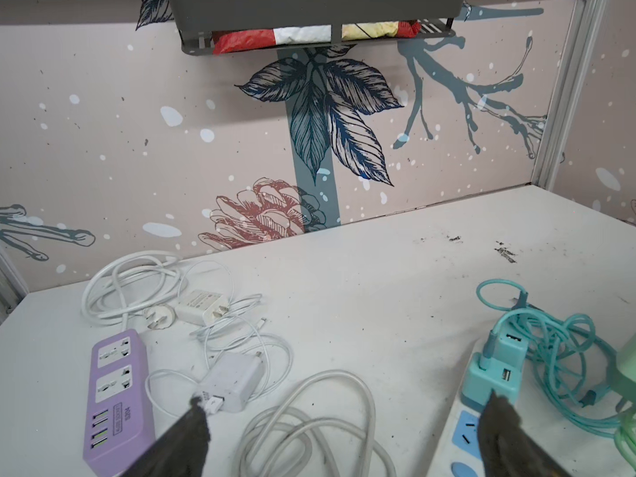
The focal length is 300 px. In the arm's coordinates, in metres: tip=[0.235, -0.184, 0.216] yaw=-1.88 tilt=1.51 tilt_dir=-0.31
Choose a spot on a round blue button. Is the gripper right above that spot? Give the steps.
Round blue button: pixel (463, 473)
Where the gripper would land: below the image
Error right in the image ≈ 0.092 m
Error up in the image ≈ 0.063 m
Image right, in the arm's axes = (cos(yaw), sin(yaw)) = (cos(-1.88), sin(-1.88)) = (-0.304, -0.953)
Image up, in the arm's axes = (-sin(yaw), cos(yaw)) = (0.953, -0.304)
Move = error right · image right + error up · image up = 0.092 · (-0.304, -0.953) + 0.063 · (0.953, -0.304) = (0.032, -0.107) m
Target = tip + move = (0.235, -0.184) + (0.032, -0.107) = (0.267, -0.291) m
Distance to move = √(0.032² + (-0.107)²) = 0.112 m
Lined up (within 0.02 m)? 0.112 ≥ 0.02, so no
